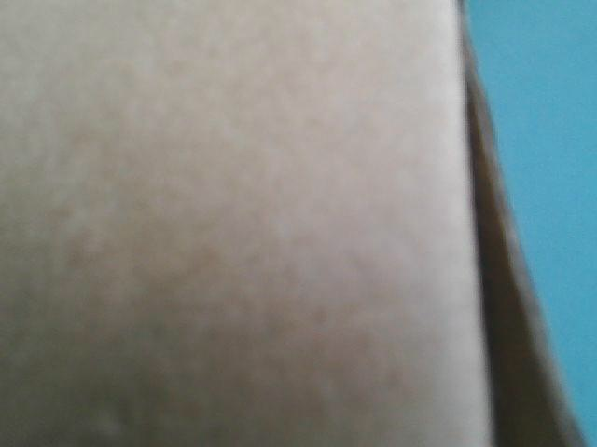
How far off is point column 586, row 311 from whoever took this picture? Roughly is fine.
It's about 20cm away.
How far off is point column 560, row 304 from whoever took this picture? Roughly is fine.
Looks like 21cm.
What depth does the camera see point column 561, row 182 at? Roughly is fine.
It's about 22cm away.
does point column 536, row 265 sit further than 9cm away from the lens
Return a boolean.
true
